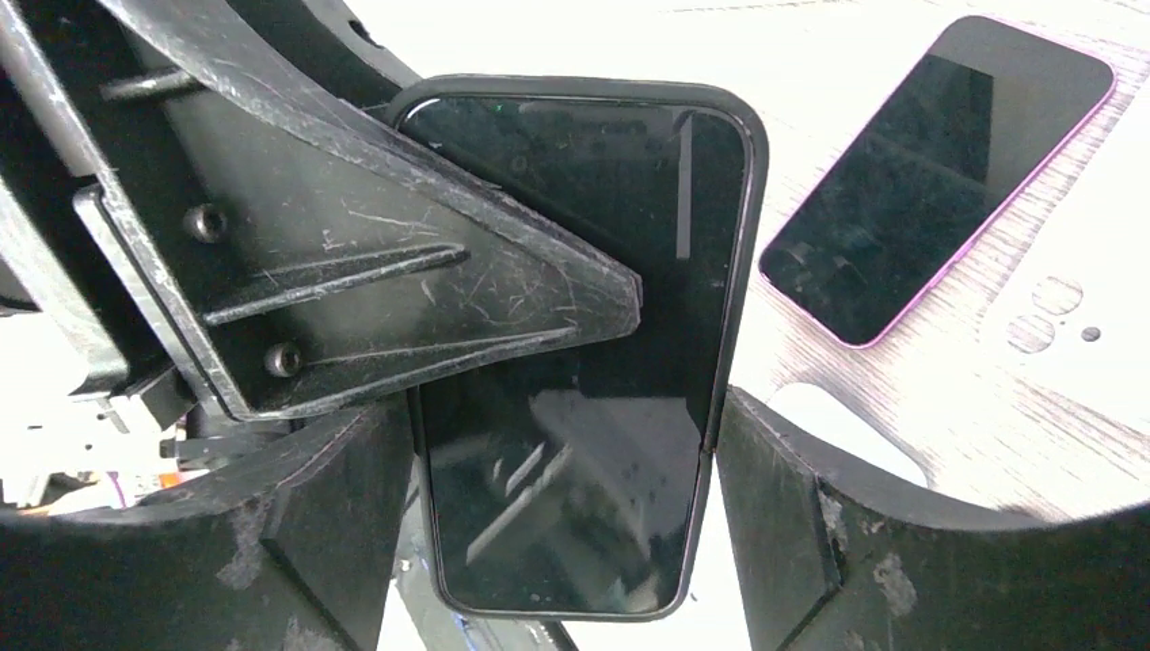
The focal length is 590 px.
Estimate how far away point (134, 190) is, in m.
0.092
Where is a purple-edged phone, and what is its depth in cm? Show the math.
Pixel: (1000, 94)
Endpoints: (875, 115), (989, 220)
Size in pixels = sqrt((989 - 875)^2 + (220 - 115)^2) = 155 px
True size: about 7.0 cm
Depth = focal length * true size / size in pixels = 590 * 7.0 / 155 = 26.6 cm
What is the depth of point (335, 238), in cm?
10.5
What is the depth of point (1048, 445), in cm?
22.9
